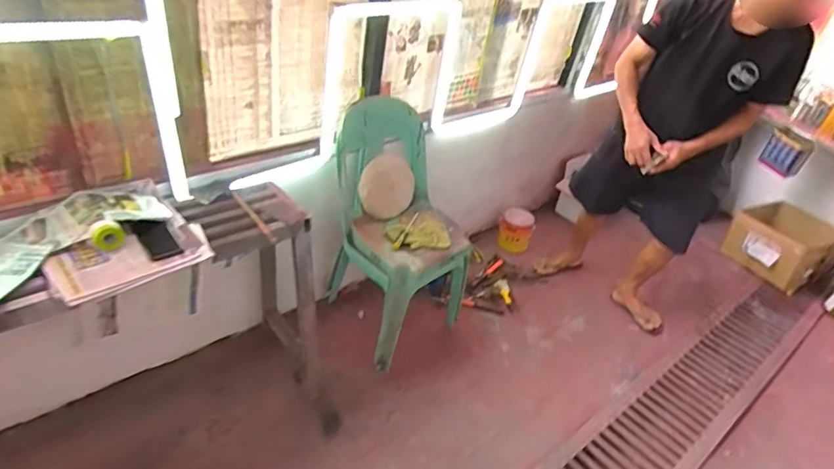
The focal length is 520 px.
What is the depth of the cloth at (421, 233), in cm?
179.6
